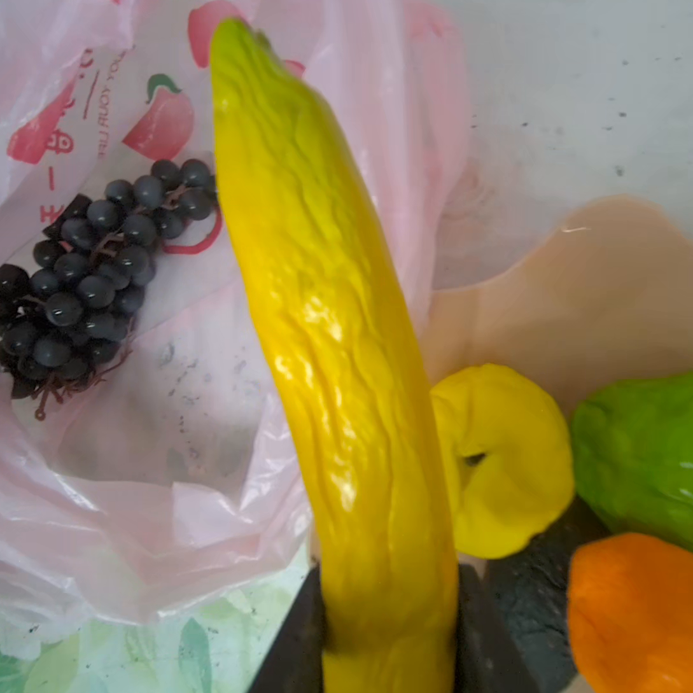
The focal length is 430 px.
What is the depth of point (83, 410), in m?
0.298
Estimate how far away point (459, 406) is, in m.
0.157
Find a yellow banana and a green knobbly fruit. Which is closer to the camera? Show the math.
Yellow banana: pixel (328, 308), depth ≈ 6.7 cm
Green knobbly fruit: pixel (676, 441), depth ≈ 14.5 cm
Depths: 6.7 < 14.5
Answer: yellow banana
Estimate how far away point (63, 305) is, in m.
0.250
